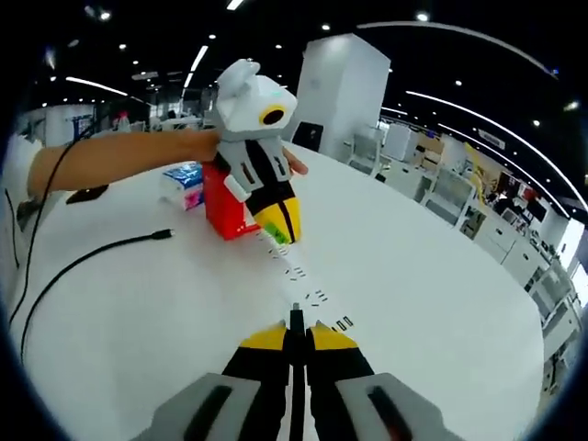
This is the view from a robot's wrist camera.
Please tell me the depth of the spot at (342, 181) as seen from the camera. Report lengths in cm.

The spot at (342, 181) sits about 59 cm away.

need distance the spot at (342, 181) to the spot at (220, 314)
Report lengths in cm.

roughly 54 cm

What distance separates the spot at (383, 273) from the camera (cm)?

The camera is 26 cm from the spot at (383, 273).

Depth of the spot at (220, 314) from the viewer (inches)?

About 7 in from the camera.

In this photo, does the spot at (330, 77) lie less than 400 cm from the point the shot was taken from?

yes

